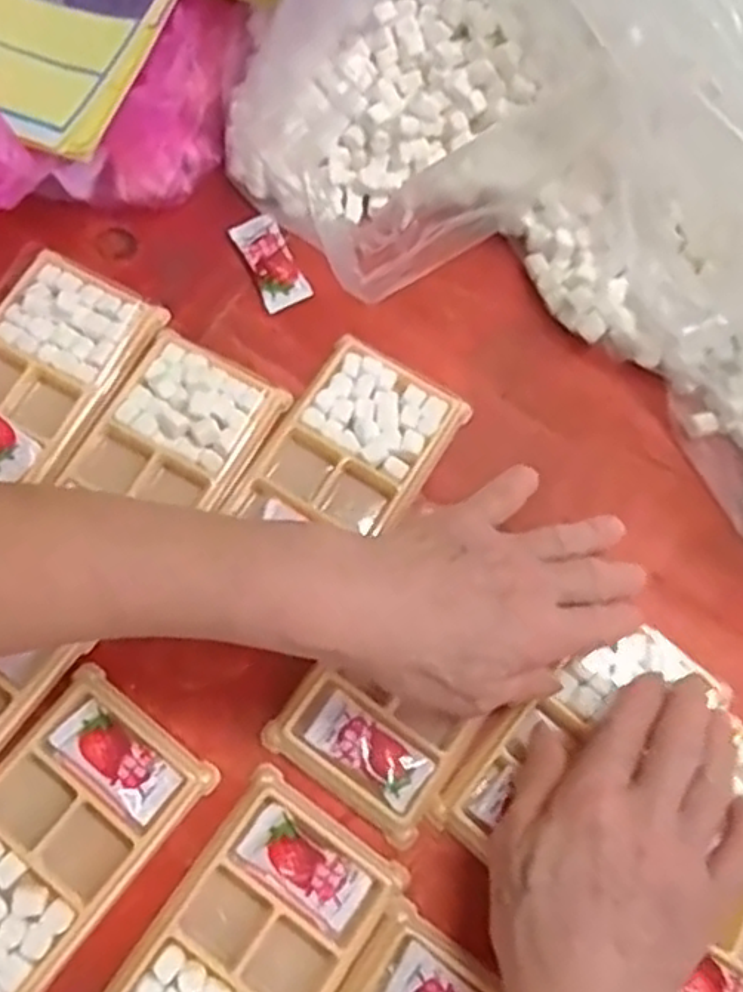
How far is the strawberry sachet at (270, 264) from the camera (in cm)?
48.9
